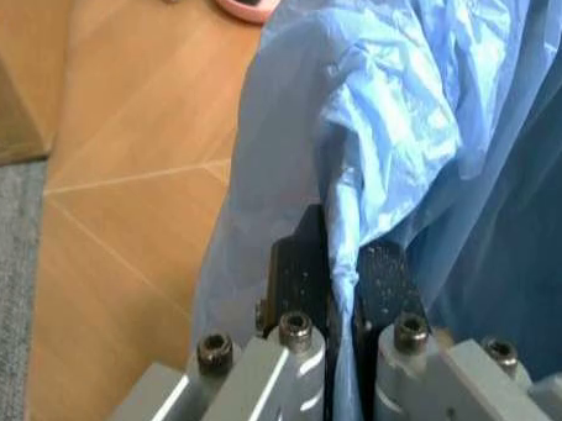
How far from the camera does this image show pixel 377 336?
9.1 cm

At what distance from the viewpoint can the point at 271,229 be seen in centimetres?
14.5

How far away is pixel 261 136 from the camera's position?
14.4 centimetres

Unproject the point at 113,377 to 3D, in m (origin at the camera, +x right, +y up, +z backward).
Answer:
(-0.174, -0.130, -0.420)

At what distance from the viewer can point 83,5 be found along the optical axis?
0.69 meters

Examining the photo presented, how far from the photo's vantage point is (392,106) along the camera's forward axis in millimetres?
110

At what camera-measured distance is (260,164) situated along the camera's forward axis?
0.479ft

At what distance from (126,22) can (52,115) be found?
193 mm

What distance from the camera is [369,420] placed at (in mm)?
96

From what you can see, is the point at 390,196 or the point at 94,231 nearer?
the point at 390,196

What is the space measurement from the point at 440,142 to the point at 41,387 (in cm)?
43.9

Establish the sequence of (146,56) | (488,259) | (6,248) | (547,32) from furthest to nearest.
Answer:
1. (146,56)
2. (6,248)
3. (488,259)
4. (547,32)

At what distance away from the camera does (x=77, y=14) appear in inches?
26.53

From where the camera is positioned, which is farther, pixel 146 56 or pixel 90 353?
pixel 146 56

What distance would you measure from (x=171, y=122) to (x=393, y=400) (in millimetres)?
542

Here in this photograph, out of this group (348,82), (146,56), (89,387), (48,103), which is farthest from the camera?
(146,56)

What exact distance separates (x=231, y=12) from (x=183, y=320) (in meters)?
0.41

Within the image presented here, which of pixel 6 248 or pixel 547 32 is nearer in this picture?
pixel 547 32

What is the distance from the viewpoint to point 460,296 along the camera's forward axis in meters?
0.26

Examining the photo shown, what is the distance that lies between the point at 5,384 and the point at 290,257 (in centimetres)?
43.1

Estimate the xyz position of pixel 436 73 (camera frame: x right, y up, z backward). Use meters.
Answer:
(0.047, 0.031, -0.119)

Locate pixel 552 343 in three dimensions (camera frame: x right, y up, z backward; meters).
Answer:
(0.170, -0.062, -0.241)
